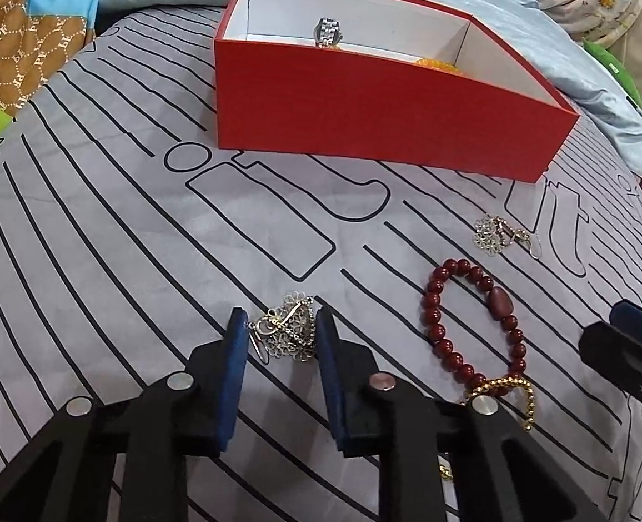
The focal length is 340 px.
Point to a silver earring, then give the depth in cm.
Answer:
[289,334], 13.2 cm

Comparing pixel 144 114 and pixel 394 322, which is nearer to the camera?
pixel 394 322

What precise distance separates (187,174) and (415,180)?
127 millimetres

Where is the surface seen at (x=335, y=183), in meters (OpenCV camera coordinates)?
(0.008, -0.040, 0.176)

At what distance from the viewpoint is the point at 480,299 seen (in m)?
0.159

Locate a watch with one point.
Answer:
(327, 31)

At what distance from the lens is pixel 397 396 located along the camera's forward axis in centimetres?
7.7

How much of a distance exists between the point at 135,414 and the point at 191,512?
0.194 feet

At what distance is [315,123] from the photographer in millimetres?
167

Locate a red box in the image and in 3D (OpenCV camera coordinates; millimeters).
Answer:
(364, 110), at (23, -75, 161)

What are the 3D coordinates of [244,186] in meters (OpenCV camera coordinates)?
(-0.038, -0.037, 0.164)

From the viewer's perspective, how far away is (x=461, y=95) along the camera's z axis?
15.3 centimetres

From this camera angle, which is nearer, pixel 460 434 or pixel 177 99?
pixel 460 434

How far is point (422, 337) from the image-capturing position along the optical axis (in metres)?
0.143

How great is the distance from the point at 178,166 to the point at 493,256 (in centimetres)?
17.8

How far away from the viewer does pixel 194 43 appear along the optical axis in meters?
0.240

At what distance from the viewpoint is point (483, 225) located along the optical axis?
0.601 ft

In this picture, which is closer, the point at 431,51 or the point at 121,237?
the point at 121,237

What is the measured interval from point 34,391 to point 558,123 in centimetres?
30.9

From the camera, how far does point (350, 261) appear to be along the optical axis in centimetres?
15.5
